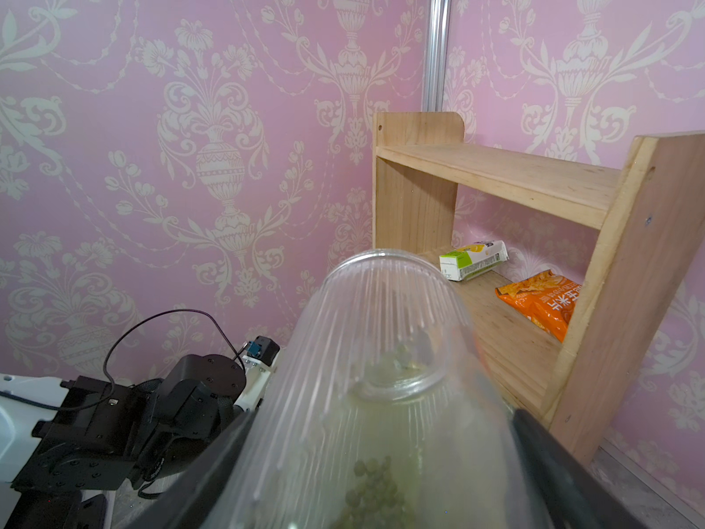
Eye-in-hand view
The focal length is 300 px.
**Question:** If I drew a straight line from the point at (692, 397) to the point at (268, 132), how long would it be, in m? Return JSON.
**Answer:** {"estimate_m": 0.799}

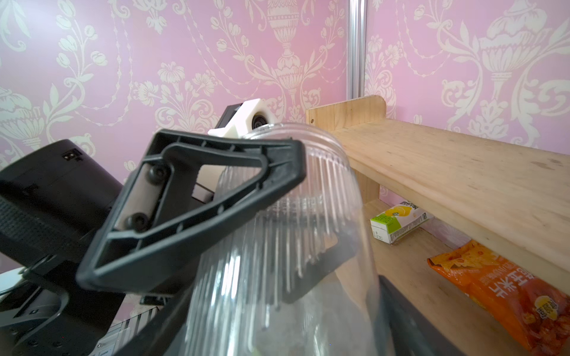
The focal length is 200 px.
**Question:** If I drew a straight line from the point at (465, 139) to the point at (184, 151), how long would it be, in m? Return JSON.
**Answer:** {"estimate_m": 0.393}

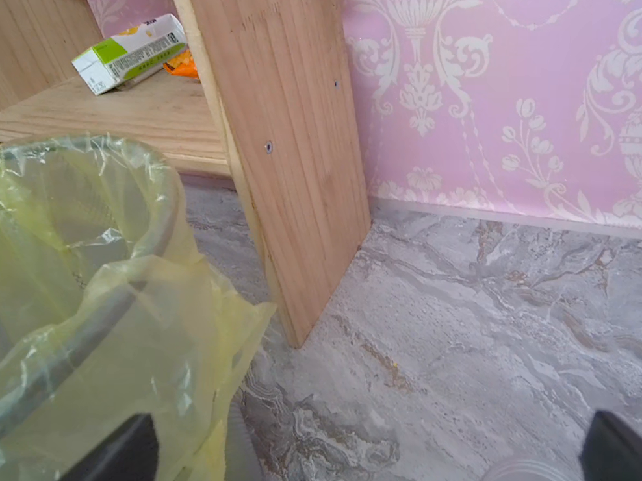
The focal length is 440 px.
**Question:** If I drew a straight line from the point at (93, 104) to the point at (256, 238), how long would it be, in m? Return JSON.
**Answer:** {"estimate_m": 0.273}

